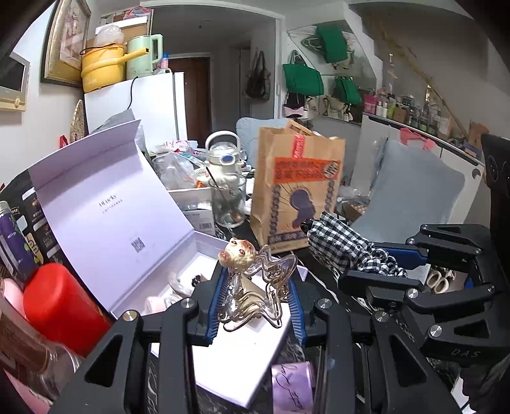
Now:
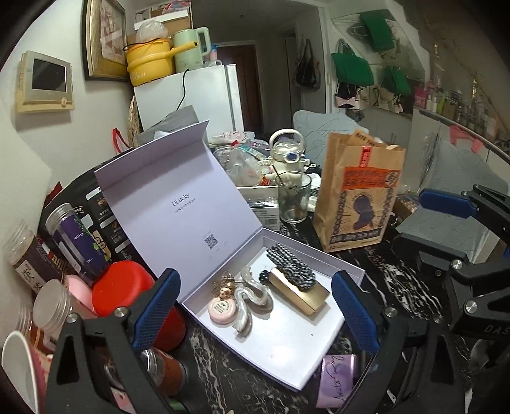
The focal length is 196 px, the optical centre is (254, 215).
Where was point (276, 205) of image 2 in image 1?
[209, 208]
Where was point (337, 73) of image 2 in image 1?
[287, 83]
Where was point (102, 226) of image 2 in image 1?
[35, 228]
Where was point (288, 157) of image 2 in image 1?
[224, 159]
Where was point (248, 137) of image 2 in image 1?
[191, 145]
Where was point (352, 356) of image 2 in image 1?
[307, 364]
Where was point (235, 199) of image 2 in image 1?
[164, 201]
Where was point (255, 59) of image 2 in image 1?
[208, 71]
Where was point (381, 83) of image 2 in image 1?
[331, 93]
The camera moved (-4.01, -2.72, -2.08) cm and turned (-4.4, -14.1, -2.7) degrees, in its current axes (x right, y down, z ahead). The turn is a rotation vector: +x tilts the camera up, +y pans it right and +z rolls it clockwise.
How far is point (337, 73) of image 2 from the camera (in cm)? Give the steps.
In image 1: (287, 83)
Lens distortion: too large to triangulate
Depth by eye ≈ 133.5 cm
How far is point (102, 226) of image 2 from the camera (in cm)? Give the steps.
In image 1: (35, 228)
Lens distortion: too large to triangulate
Depth by eye ≈ 25.0 cm
